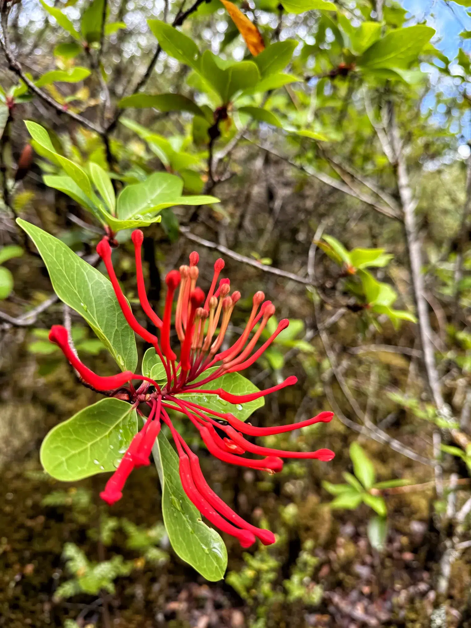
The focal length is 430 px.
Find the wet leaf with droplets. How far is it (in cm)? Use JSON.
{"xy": [187, 519], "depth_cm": 12.4}
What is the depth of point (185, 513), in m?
0.12
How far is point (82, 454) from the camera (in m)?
0.11
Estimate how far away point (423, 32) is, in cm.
18.1
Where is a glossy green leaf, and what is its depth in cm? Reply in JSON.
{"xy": [86, 294], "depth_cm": 12.4}
